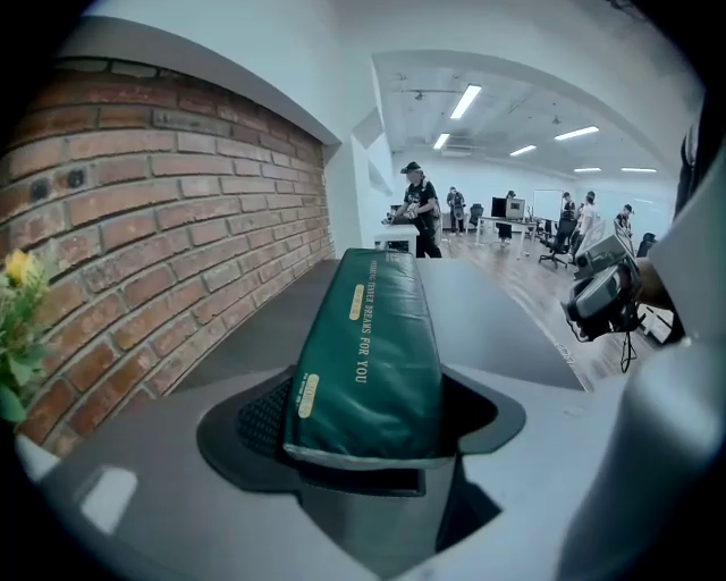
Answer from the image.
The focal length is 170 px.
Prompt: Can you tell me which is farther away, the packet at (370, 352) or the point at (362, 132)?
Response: The point at (362, 132).

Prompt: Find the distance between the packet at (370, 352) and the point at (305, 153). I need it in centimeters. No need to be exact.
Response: 95 centimetres.

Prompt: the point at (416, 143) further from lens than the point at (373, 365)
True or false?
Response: True.

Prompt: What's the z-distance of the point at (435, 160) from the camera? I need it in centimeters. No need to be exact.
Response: 401 centimetres.

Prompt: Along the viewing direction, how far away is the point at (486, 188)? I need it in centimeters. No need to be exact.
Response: 400 centimetres.

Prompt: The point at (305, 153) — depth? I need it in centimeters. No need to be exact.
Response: 68 centimetres.

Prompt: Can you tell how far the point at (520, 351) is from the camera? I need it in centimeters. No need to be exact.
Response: 27 centimetres.

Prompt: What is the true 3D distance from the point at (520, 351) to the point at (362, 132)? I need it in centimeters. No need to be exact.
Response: 127 centimetres.

